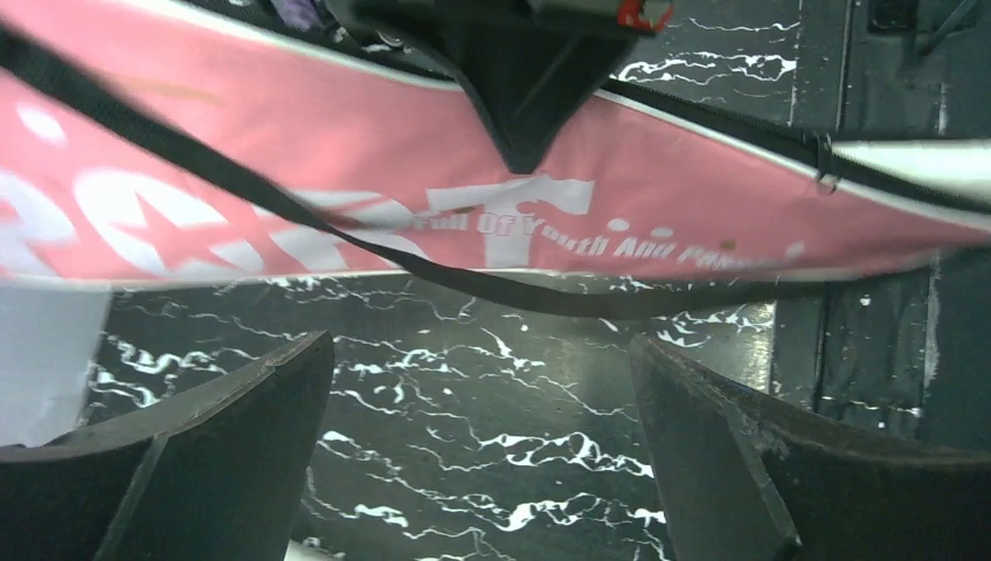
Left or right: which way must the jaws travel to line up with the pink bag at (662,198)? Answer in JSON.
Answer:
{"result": "right"}
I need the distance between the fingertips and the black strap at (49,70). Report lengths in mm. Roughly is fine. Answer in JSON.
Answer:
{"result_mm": 194}
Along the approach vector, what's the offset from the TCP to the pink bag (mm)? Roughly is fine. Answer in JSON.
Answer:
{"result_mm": 109}
